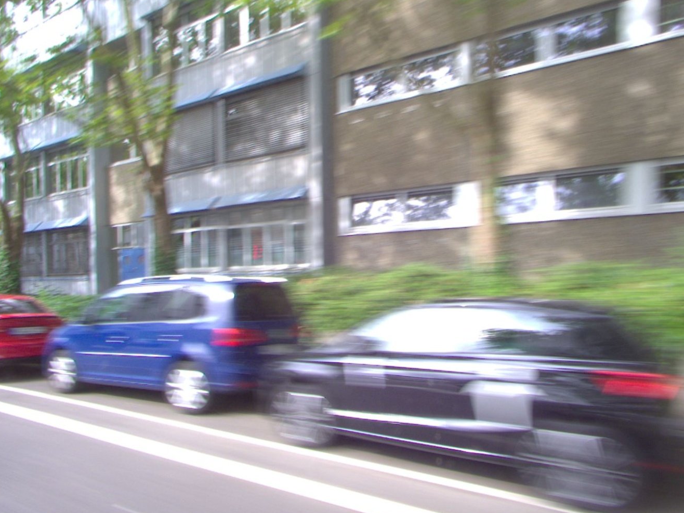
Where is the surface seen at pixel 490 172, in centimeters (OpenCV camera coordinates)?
(278, -151, 937)

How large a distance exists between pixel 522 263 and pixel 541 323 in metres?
9.75

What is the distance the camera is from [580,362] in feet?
11.2

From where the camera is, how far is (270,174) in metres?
17.6

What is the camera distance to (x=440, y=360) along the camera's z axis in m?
4.05

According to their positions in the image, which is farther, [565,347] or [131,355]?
[131,355]

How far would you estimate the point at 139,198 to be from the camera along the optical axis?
2317 cm

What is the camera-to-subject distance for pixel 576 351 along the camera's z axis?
3.45 meters

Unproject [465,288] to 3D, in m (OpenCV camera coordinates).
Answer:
(2.32, 0.57, 9.39)

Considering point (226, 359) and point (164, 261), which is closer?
point (226, 359)

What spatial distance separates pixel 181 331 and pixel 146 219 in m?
17.7

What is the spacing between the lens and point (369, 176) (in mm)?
15926

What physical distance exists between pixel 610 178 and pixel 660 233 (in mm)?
1804

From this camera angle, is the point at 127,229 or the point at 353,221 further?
the point at 127,229

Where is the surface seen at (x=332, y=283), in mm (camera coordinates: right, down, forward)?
(-173, 540, 10890)

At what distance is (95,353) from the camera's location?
7.36 metres

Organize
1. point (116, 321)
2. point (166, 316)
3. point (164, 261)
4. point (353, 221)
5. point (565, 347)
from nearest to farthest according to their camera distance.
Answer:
point (565, 347)
point (166, 316)
point (116, 321)
point (164, 261)
point (353, 221)

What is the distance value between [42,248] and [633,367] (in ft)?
95.4

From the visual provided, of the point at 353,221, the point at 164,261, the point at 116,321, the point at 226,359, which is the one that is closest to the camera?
the point at 226,359

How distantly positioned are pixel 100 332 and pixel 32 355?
2.83 m

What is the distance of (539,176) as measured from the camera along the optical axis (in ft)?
42.6

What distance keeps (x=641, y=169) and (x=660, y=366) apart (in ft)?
32.4

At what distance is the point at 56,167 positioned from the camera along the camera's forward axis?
27160mm
